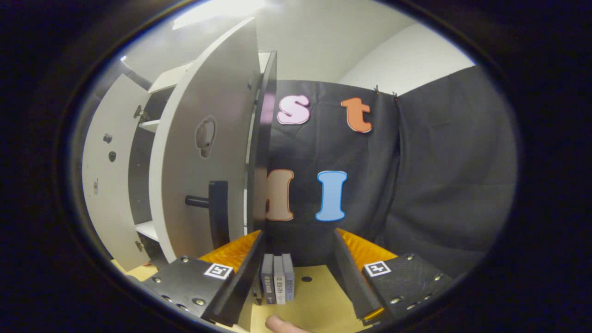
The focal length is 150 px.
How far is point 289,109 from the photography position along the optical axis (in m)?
0.86

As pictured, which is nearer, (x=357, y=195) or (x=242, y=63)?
(x=242, y=63)

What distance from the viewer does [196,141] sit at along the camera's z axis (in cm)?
12.8

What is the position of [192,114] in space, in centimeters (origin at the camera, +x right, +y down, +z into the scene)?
(-10.0, -5.8, 11.0)

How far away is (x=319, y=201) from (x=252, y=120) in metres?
0.63

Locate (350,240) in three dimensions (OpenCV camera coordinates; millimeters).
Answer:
(48, 74, 110)

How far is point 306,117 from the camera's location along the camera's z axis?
33.97 inches

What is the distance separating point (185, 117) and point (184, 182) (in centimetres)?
6.8

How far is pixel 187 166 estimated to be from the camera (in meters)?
0.12

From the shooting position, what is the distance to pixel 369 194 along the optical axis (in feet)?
2.59

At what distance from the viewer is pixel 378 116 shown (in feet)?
2.79

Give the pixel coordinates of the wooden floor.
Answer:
(314, 301)

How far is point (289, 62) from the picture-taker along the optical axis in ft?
5.53

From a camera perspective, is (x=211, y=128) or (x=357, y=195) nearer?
(x=211, y=128)

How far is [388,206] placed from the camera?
79.3 cm

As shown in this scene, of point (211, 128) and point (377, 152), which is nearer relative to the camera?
point (211, 128)

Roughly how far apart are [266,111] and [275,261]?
619 mm

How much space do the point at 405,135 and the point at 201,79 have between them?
107.1 cm
